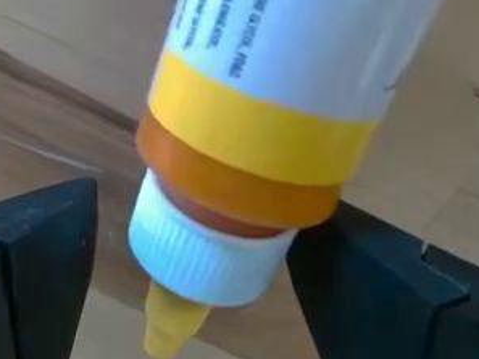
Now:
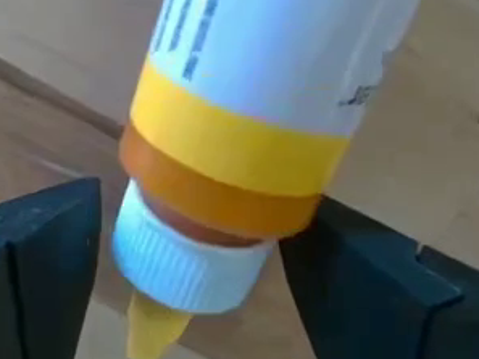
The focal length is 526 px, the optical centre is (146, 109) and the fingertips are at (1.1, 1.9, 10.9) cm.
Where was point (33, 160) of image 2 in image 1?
[25, 147]
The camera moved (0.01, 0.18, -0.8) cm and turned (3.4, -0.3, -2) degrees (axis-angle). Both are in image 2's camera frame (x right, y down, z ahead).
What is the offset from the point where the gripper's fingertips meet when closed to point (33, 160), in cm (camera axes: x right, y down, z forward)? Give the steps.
Match in image 1: (25, 147)
Lens distortion: small
Without the rotation = (25, 147) rotated by (-3.4, 0.3, 2) degrees = (25, 174)
Parallax in y = 174 - 160 = 14 px
Pixels from centre = 174 - 109 = 65 px
Depth = (focal length * move down - pixels from centre * move ahead) / parallax = (526 * 0.18 - 65 * (-0.8)) / 14 = (94.68 - (-52)) / 14 = 146.68 / 14 = 10.5 cm
Right of the camera = (x - centre x) * depth / focal length = (33 - 146) * 10.5 / 526 = -2.3 cm
Down from the camera = (y - centre y) * depth / focal length = (160 - 109) * 10.5 / 526 = 1.0 cm
From the fingertips = (right, down, depth) - fingertips = (-2.3, 1.0, 10.5) - (1.1, 1.9, 10.9) = (-3.4, -0.9, -0.4) cm
Would the fingertips close on that exact spot? maybe
